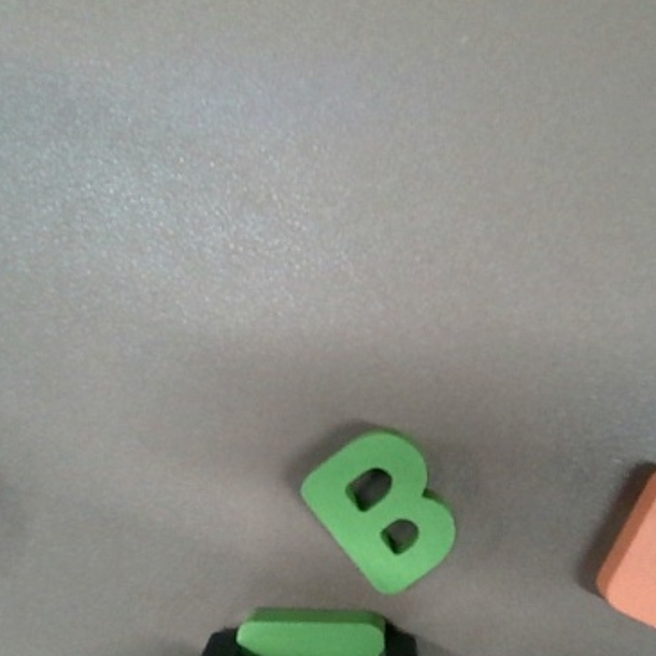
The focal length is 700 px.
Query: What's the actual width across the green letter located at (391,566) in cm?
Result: 2.2
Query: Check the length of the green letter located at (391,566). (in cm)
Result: 3.1
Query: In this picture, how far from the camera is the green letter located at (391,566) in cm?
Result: 14.5
